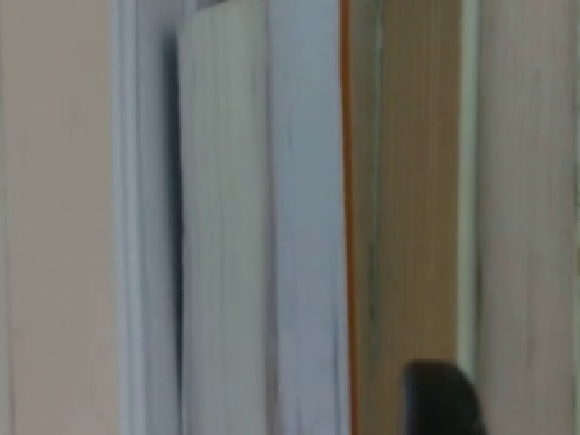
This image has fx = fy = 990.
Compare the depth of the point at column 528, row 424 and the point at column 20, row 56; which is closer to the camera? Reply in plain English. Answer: Weighing the point at column 528, row 424 against the point at column 20, row 56 for camera distance, the nearer is the point at column 528, row 424.
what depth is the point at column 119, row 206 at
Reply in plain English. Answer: The picture puts the point at column 119, row 206 at a depth of 17.8 centimetres.
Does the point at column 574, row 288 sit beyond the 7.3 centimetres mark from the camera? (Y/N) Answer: Y.
